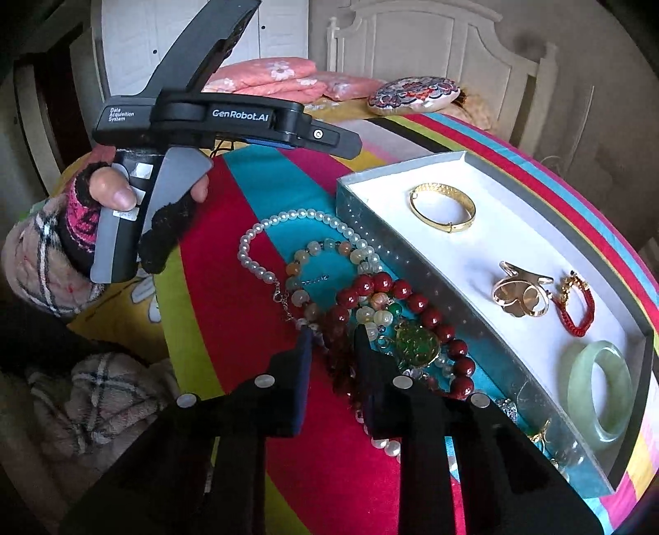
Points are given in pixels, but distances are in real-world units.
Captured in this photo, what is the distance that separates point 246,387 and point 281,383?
0.037ft

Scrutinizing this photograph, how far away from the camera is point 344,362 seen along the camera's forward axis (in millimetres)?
113

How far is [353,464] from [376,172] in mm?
191

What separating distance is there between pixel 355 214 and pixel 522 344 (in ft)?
0.45

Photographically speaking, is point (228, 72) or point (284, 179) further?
point (228, 72)

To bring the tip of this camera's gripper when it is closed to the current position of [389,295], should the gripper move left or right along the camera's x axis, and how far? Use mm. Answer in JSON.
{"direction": "right", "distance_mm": 31}

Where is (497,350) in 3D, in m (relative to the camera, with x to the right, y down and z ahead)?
(0.078, 0.036, 0.097)

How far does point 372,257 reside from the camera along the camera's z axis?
0.519ft

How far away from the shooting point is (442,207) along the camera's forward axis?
0.20 metres

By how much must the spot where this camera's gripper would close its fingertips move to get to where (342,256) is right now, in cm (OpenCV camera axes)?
(0.6, -4.7, 3.7)

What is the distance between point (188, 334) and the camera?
130 millimetres

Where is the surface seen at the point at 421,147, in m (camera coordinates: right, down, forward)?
(0.119, -0.166, 0.295)

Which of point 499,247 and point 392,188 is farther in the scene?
point 392,188

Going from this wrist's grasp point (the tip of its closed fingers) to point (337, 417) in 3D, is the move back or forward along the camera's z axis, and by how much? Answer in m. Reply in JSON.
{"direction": "back", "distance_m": 0.025}

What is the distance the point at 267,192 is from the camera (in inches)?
8.57

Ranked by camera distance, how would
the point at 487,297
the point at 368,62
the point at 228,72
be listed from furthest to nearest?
the point at 368,62 → the point at 228,72 → the point at 487,297

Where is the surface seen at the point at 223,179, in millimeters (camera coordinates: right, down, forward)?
(-114, -98, 239)

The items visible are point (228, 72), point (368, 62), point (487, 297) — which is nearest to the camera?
point (487, 297)

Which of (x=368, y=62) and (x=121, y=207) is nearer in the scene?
(x=121, y=207)

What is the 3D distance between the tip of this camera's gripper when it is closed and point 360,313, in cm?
2.0

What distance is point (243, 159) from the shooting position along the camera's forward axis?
268mm

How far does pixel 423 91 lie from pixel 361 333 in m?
0.90

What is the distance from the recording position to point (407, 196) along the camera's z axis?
20.8 cm

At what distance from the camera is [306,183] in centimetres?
22.7

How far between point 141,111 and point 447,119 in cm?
53.8

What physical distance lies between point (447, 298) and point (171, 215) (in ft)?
0.57

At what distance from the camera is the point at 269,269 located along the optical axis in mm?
161
